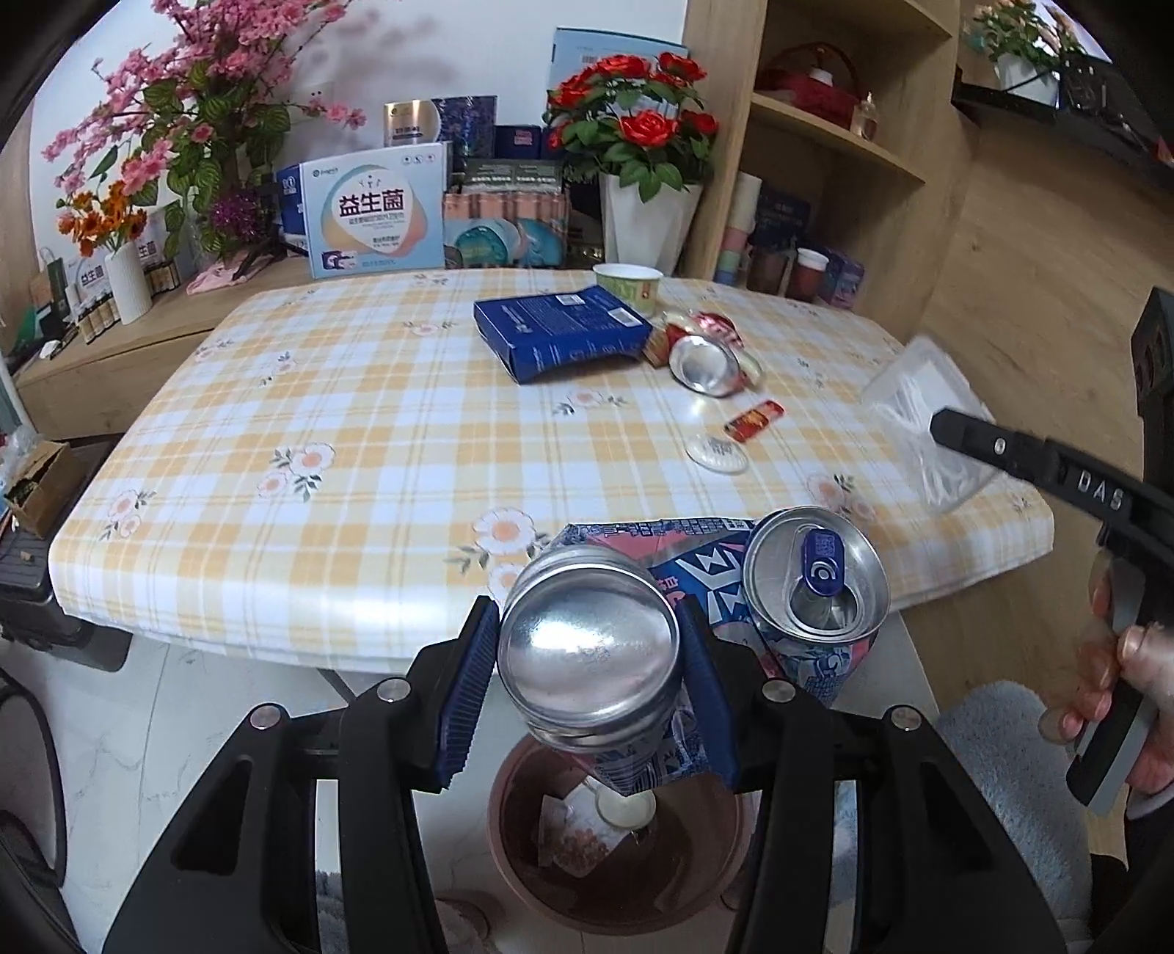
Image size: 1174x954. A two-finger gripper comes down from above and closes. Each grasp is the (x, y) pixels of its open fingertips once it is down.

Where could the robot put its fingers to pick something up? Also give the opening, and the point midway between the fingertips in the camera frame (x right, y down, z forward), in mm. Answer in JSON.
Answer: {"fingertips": [[701, 485], [714, 429]], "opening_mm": 77, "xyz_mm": [101, -27, 358]}

